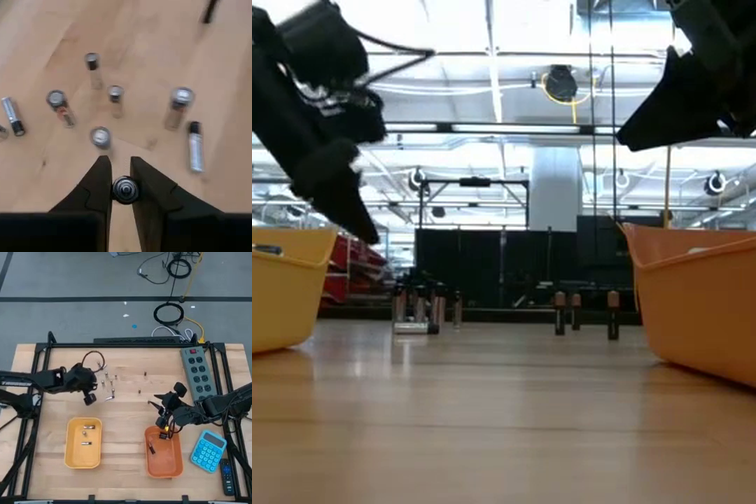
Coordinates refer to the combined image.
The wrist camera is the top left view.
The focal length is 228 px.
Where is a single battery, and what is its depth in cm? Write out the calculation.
Location: (123, 189)
Edges: (126, 176), (126, 204)
Size in the image = 204 - 176 = 28 px
True size ~ 1.0 cm
Depth = focal length * true size / size in the image = 228 * 1.0 / 28 = 8.1 cm
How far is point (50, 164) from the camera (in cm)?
20.3
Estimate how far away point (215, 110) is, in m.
0.202
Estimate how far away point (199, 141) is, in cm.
18.6
